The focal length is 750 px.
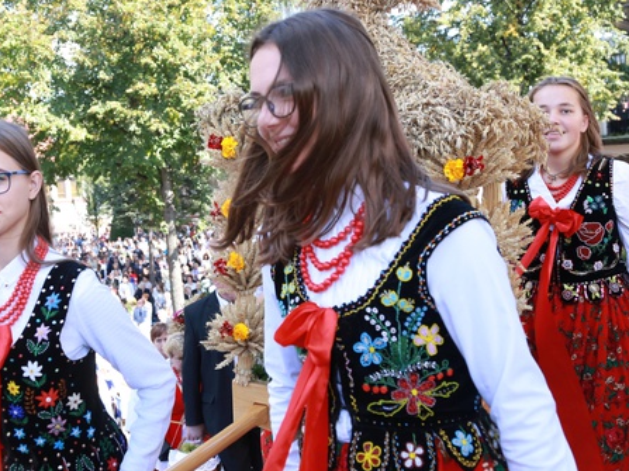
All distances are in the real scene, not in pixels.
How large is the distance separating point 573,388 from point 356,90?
1968 millimetres

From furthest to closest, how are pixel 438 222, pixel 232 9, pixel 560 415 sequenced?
pixel 232 9, pixel 560 415, pixel 438 222

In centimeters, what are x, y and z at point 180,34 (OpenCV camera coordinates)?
(-288, -433, 1588)

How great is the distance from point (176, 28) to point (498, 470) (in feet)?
49.8

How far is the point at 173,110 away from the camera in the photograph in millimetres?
15814

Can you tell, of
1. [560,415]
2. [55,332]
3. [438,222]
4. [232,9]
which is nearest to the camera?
[438,222]

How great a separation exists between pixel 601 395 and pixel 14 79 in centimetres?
1512

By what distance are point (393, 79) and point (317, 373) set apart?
1.19 meters

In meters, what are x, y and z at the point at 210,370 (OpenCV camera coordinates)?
(-0.60, 0.78, 4.36)

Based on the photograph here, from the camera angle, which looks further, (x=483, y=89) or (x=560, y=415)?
(x=560, y=415)

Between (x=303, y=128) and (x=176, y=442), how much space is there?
3.63 m

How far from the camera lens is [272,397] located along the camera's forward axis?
6.55 ft

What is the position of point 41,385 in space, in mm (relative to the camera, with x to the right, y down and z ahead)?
(-816, 450, 2215)

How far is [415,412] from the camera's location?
1680 millimetres

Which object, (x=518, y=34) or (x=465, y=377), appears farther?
(x=518, y=34)

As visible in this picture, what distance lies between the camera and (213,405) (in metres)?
4.39

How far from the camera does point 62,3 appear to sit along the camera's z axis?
1576 cm

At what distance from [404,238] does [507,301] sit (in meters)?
0.25

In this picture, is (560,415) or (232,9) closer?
(560,415)

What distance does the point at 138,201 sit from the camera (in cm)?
1924

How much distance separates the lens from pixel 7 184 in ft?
7.89

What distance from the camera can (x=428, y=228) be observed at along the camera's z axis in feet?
5.42

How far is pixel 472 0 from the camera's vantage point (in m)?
17.7
